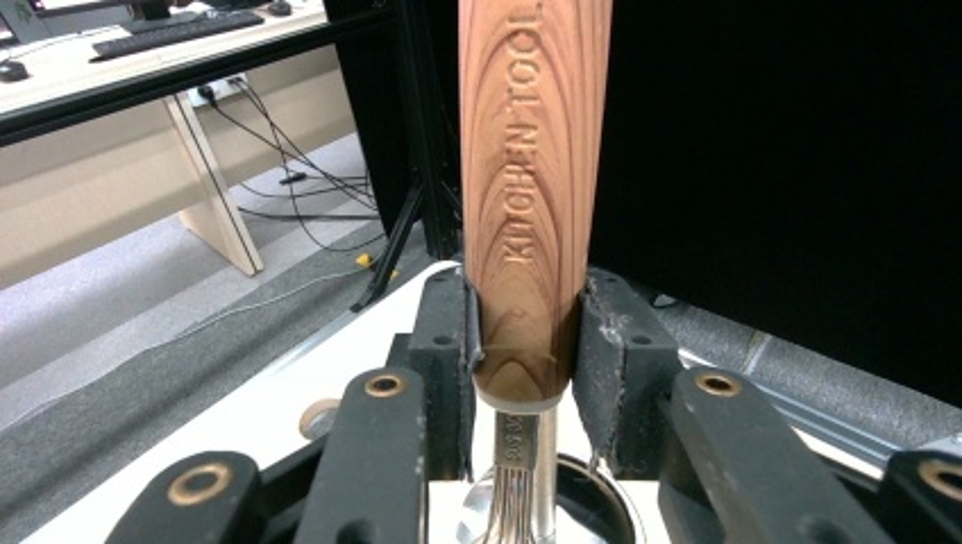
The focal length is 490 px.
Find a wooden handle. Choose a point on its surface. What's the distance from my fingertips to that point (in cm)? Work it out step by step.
Where the fingertips would meet: pixel (525, 300), depth: about 11.2 cm
Wooden handle: pixel (529, 193), depth: about 8.6 cm
Ahead = object depth - fingertip depth = 8.6 - 11.2 = -2.6 cm
Right of the fingertips: about -0.2 cm
Down from the fingertips: about -2.0 cm
Total distance = sqrt(ahead^2 + right^2 + down^2) = sqrt((-2.6)^2 + (-0.2)^2 + (-2.0)^2) = 3.3 cm
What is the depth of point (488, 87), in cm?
8.2
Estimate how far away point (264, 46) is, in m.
1.022
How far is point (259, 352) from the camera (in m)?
1.423
